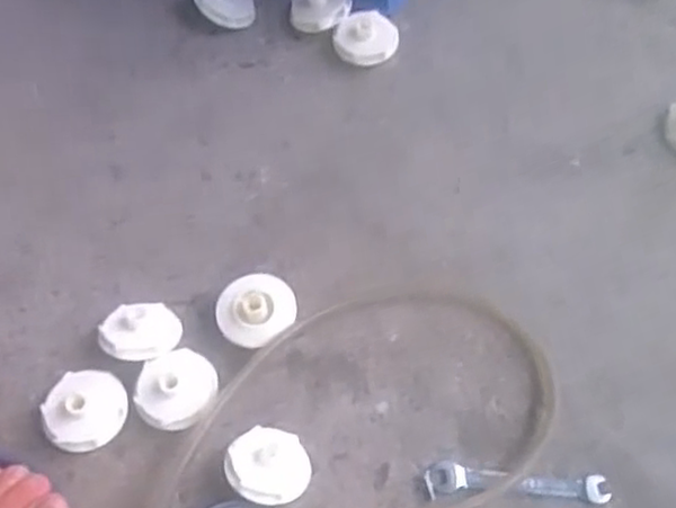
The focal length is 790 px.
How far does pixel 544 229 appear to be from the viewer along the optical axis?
61.9 cm

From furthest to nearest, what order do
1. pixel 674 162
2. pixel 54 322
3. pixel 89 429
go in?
pixel 674 162 > pixel 54 322 > pixel 89 429

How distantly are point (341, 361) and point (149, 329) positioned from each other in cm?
13.7

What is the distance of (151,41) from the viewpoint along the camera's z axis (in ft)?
2.36

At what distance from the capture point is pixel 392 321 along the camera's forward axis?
22.76 inches

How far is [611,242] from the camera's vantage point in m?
0.61

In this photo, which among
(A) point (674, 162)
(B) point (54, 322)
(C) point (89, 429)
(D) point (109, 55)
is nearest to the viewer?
(C) point (89, 429)

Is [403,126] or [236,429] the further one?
[403,126]

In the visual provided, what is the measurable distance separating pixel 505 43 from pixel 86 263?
0.41 metres

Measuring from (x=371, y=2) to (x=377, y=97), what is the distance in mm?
91

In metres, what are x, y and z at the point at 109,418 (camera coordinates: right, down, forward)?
(-0.151, 0.109, 0.527)

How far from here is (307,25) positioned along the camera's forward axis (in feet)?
2.30

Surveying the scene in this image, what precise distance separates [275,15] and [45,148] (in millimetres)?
230

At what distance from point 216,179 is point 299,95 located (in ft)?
0.35

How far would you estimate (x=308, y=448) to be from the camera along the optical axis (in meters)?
0.53

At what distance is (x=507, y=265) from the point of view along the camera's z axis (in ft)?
1.98

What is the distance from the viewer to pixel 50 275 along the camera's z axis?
1.980 ft

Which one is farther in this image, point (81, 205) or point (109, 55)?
point (109, 55)

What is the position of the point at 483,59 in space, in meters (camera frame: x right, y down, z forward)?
(0.131, -0.175, 0.707)

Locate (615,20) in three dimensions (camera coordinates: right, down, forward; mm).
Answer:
(257, -216, 721)

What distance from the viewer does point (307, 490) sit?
520 mm

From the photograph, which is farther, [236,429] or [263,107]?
[263,107]

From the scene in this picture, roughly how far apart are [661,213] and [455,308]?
193 mm
